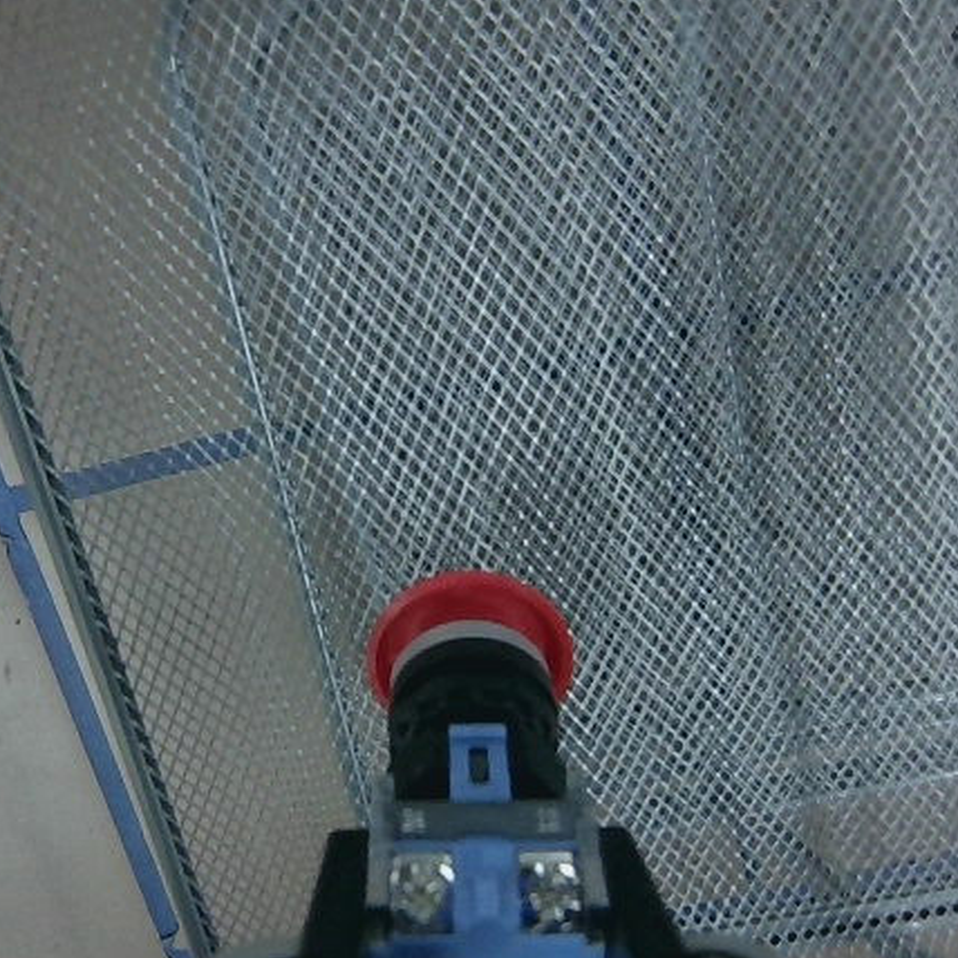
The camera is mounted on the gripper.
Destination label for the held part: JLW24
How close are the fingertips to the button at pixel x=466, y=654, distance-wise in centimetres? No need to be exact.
4 centimetres
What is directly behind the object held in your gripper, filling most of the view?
Silver metal mesh
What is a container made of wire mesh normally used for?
It is normally used for holding and organizing items.
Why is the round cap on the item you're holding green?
It isn't green; it's red.
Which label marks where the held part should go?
The held part should go to the place labelled JLW24.
